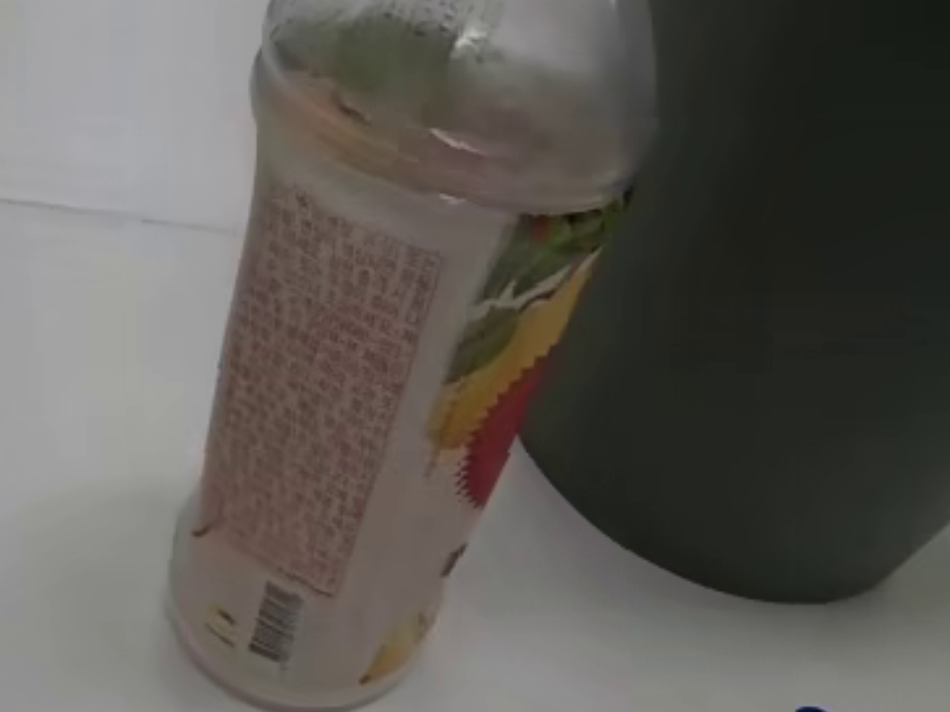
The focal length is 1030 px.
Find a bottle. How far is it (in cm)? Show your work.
Pixel: (406, 299)
Edges: (258, 130), (627, 191)
Span in the image = sqrt((627 - 258)^2 + (191 - 130)^2) = 374 px
Actual span: about 5.9 cm
Depth = focal length * actual span / span in the image = 1030 * 5.9 / 374 = 16.2 cm
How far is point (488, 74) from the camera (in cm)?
14.4
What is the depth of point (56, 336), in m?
0.316
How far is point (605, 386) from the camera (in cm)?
29.6
